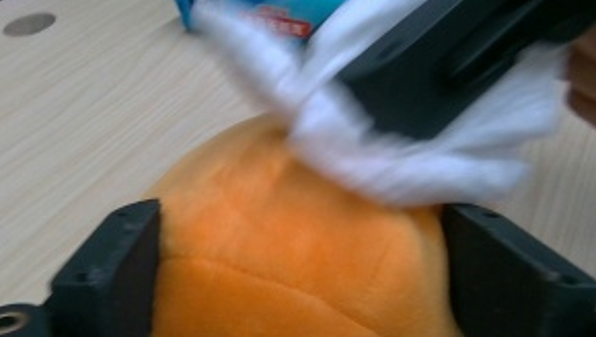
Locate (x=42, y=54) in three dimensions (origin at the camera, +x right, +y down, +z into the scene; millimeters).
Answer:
(-219, -98, 371)

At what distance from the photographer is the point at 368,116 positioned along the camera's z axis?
89mm

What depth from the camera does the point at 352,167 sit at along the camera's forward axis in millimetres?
91

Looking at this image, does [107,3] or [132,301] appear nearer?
[132,301]

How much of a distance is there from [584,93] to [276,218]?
0.128 metres

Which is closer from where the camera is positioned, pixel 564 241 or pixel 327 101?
pixel 327 101

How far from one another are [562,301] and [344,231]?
0.132ft

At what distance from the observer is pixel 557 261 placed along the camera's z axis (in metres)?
0.072

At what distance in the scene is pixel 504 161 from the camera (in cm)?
9.8

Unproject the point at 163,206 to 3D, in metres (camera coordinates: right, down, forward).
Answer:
(-0.028, 0.008, 0.091)

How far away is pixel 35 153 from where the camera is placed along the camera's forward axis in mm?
275

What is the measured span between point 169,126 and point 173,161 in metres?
0.035

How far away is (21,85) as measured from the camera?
336 millimetres

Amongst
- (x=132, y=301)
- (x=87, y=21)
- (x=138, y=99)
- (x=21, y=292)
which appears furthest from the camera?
(x=87, y=21)

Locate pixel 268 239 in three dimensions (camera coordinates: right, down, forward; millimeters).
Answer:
(-6, 13, 82)

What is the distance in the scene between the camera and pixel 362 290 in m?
0.077

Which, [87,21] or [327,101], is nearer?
[327,101]

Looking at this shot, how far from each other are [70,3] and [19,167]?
0.252 m

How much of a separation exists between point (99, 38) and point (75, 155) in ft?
0.520

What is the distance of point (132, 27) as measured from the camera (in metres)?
0.398

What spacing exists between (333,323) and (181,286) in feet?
0.095

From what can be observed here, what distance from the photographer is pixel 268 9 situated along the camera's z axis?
331 mm

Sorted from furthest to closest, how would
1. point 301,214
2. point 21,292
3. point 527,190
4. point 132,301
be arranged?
point 527,190
point 21,292
point 301,214
point 132,301
